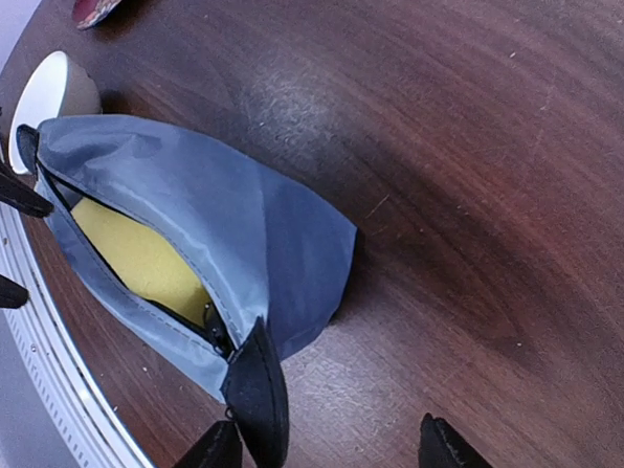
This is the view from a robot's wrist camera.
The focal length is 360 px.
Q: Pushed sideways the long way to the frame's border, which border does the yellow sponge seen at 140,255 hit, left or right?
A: Right.
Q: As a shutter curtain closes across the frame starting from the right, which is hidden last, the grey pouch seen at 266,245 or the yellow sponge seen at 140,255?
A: The yellow sponge.
